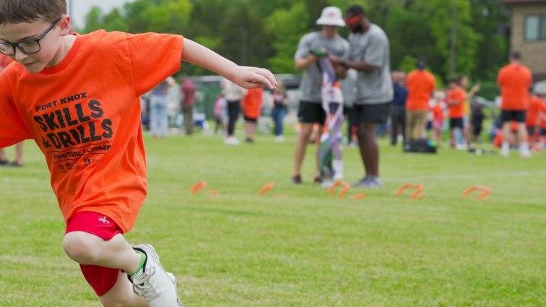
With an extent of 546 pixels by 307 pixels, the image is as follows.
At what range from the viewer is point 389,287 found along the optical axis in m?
5.60

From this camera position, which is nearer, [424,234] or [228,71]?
[228,71]

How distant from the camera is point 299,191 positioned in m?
11.2

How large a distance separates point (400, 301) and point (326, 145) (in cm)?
658

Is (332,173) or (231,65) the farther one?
(332,173)

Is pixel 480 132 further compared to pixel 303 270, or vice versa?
pixel 480 132

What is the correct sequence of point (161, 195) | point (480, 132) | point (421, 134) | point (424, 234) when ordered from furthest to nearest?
point (480, 132)
point (421, 134)
point (161, 195)
point (424, 234)

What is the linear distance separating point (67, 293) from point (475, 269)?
2.73m

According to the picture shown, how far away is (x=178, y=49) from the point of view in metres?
3.68

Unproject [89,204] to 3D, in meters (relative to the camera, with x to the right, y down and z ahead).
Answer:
(-0.69, 0.19, 3.44)

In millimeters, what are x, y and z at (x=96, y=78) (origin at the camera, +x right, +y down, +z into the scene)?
(-679, -288, 3528)

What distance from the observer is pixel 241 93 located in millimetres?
26281

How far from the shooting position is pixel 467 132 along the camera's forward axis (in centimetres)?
2443

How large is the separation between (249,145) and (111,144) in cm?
1948

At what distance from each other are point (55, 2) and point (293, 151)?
17.5 metres

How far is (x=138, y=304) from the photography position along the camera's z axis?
3.82 m

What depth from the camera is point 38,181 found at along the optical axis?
1178 cm

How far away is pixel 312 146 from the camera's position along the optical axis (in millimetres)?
23599

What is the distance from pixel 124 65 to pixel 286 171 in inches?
440

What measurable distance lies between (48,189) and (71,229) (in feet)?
24.8

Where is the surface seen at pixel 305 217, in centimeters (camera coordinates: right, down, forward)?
(30, 60, 872)

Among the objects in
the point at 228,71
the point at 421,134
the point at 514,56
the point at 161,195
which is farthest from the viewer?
the point at 421,134

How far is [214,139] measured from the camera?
2655 centimetres
